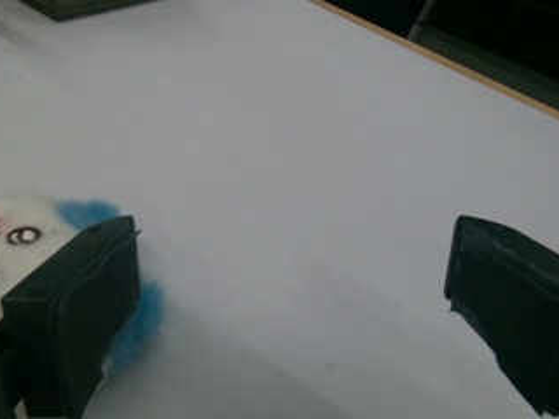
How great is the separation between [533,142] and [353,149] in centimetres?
17.9

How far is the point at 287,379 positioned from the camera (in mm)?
121

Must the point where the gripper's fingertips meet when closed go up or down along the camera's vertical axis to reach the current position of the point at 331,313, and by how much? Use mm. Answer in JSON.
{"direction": "down", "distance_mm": 32}

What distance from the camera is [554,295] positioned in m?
0.07

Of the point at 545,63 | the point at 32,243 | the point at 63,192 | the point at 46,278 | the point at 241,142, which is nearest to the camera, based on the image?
the point at 46,278

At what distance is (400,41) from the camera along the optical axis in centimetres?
42.1

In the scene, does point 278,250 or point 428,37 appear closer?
point 278,250

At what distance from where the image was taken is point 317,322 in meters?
0.14

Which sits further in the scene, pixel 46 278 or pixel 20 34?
pixel 20 34

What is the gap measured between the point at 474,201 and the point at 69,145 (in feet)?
0.71

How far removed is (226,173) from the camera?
0.18 metres

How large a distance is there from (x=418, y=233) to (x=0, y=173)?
185 mm

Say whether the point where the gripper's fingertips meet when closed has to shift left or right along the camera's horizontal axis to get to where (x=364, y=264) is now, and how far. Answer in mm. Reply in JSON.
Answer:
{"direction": "right", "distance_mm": 33}

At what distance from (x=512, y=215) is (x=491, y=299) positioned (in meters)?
0.17

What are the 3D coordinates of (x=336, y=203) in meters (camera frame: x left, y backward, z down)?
(-0.028, -0.189, -0.003)

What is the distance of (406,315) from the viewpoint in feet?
0.50

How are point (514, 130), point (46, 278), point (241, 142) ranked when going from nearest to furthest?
point (46, 278) < point (241, 142) < point (514, 130)

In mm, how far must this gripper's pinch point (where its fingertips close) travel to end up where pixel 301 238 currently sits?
53

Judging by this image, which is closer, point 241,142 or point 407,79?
point 241,142

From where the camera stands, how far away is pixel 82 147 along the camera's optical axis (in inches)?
6.52

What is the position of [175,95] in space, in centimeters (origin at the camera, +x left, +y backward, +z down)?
(6.0, -21.4, -6.6)

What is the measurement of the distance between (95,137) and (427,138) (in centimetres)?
20.8

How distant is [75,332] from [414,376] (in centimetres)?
11.6

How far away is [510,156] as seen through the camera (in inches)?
11.10

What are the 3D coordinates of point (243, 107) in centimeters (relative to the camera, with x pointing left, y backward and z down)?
(2.2, -22.6, -6.1)

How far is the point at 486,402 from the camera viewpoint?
13.7cm

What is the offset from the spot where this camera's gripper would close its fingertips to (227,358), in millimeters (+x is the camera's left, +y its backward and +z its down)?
(20, -7, 41)
